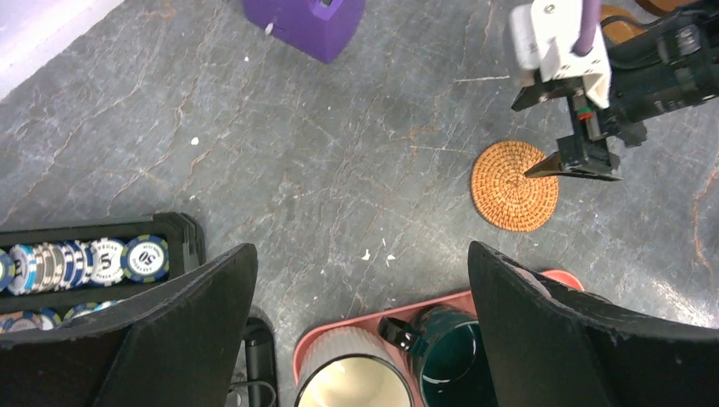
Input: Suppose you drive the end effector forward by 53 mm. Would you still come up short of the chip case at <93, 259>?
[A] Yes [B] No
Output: A
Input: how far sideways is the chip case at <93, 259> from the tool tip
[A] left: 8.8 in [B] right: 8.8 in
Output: A
